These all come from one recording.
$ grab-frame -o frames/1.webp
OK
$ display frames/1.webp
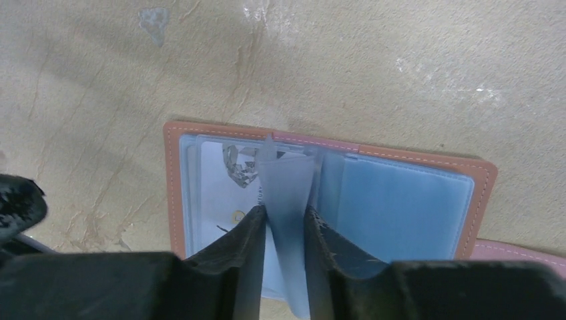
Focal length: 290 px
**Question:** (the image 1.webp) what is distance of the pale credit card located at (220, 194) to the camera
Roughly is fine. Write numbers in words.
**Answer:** Sixteen centimetres.

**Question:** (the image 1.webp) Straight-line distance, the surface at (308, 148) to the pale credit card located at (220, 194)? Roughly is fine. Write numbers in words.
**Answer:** Five centimetres.

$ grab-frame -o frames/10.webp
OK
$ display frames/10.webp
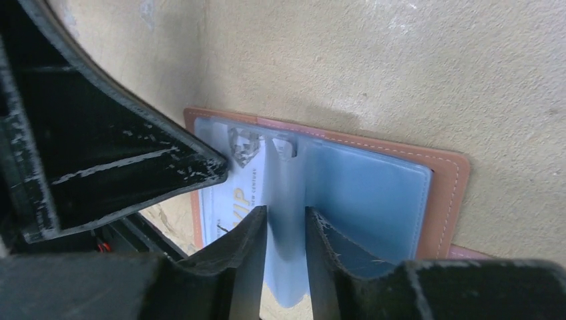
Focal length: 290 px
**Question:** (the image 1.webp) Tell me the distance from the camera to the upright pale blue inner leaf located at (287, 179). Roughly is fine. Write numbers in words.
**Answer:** Thirteen centimetres.

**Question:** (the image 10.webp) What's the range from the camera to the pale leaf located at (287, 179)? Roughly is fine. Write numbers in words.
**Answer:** Fourteen centimetres.

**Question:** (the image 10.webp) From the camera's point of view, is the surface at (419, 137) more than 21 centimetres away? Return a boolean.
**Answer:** False

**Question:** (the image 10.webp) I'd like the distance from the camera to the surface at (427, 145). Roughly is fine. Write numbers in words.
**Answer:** Eleven centimetres.

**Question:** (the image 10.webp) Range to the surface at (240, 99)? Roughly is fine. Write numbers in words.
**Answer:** Sixteen centimetres.

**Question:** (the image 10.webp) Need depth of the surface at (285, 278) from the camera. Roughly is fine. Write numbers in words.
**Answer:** Fifteen centimetres.

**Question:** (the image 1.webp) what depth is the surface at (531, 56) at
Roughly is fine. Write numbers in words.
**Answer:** Eleven centimetres.

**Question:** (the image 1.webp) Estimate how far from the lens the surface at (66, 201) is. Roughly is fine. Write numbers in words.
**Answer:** Nineteen centimetres.

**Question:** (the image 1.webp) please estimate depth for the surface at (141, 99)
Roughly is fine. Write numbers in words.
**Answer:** Sixteen centimetres.

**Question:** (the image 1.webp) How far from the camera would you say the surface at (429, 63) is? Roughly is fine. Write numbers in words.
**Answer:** Twelve centimetres.

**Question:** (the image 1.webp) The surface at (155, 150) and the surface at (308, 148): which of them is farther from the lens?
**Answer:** The surface at (155, 150).

